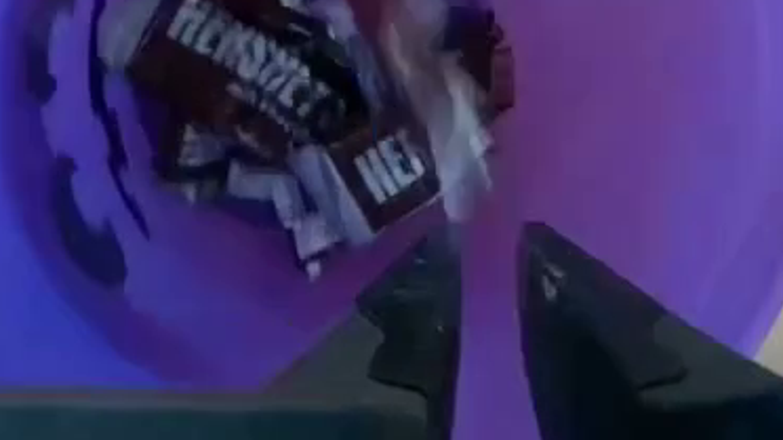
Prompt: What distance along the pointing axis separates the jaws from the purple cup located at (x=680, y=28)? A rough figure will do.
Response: approximately 0.04 m

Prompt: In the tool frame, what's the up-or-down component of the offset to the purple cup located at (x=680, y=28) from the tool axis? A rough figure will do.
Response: 0.03 m up

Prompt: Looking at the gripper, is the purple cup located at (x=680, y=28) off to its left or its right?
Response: right

